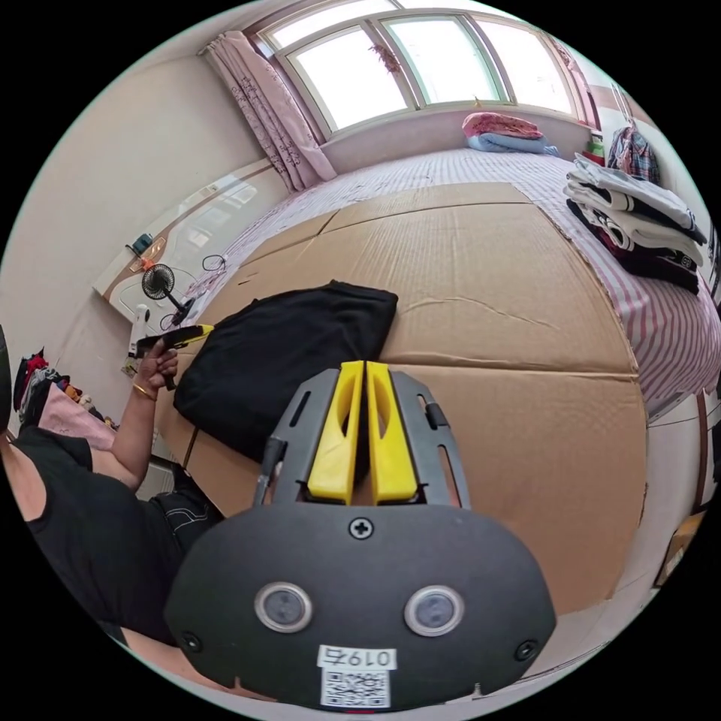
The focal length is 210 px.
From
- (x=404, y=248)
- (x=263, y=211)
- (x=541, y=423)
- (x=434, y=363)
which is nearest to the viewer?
(x=541, y=423)

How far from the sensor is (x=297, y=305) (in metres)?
0.478

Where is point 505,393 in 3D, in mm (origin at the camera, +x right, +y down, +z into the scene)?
(176, 33, 226)

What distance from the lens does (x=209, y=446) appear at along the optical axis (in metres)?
0.378

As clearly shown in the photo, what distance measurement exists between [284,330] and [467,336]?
1.195 ft

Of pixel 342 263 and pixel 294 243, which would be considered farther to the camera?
pixel 294 243

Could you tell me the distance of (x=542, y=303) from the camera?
0.262m

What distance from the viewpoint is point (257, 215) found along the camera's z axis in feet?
6.247

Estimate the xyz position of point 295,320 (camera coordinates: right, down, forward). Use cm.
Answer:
(-15.1, -10.2, 44.6)

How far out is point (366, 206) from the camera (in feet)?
2.691

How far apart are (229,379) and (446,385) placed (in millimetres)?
442

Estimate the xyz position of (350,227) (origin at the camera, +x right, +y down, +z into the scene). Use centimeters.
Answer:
(-5.2, -53.1, 71.1)

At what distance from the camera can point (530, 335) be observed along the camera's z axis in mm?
247

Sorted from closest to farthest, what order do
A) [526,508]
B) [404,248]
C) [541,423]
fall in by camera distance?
[526,508], [541,423], [404,248]

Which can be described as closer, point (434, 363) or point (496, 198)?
point (434, 363)

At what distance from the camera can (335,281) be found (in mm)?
467

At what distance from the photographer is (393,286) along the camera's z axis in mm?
413

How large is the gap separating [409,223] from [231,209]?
225.6 centimetres

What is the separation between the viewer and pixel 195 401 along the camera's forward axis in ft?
1.373

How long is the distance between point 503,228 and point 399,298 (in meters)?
0.367

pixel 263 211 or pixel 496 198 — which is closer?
pixel 496 198

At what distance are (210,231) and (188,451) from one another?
7.003 ft

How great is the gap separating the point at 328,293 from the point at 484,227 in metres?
0.448
